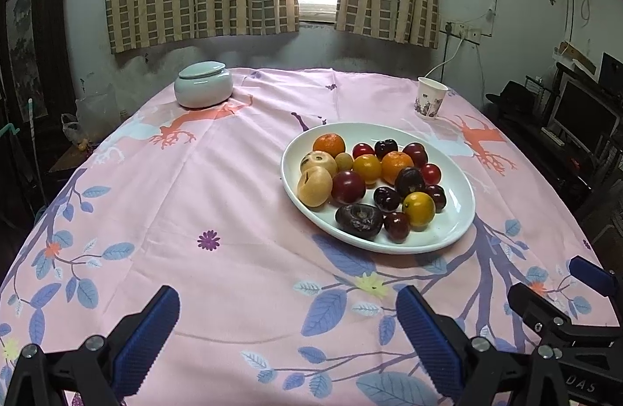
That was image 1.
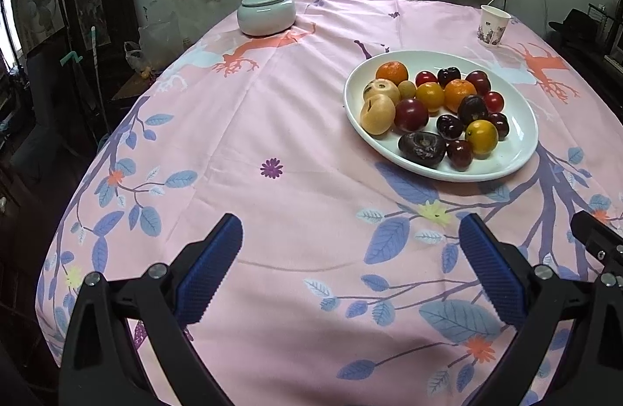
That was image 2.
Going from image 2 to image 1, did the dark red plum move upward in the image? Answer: No.
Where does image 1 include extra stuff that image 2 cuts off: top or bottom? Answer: Top.
